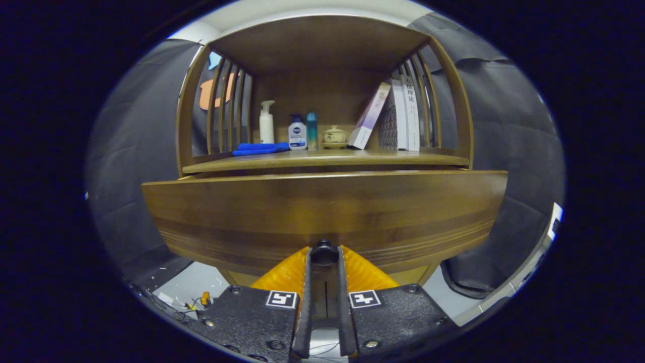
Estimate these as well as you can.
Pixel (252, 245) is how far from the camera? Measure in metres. 0.147
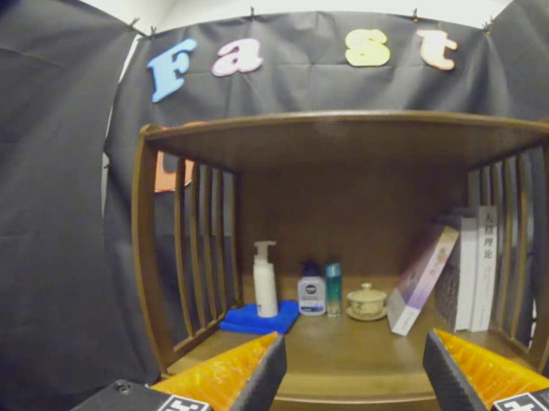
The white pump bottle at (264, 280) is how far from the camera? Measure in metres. 0.588
